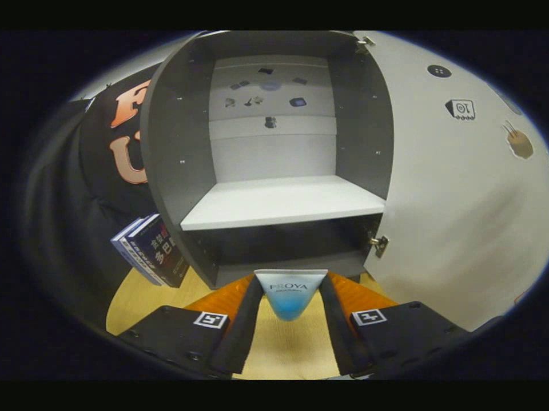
Query: Range to the surface at column 425, row 261?
[1] 1.00 m
[2] 0.10 m
[3] 0.46 m
[4] 0.21 m
Result: [4] 0.21 m
Query: Range to the surface at column 297, row 205?
[1] 0.16 m
[2] 0.11 m
[3] 0.25 m
[4] 0.37 m
Result: [4] 0.37 m
Query: Range to the surface at column 294, row 226?
[1] 0.69 m
[2] 0.39 m
[3] 1.23 m
Result: [1] 0.69 m
Query: Range to the surface at column 275, row 81?
[1] 0.44 m
[2] 0.67 m
Result: [1] 0.44 m
Query: Range to the surface at column 253, row 222?
[1] 0.32 m
[2] 0.65 m
Result: [1] 0.32 m
Query: Range to the surface at column 409, row 194?
[1] 0.24 m
[2] 0.77 m
[3] 0.43 m
[4] 0.13 m
Result: [1] 0.24 m
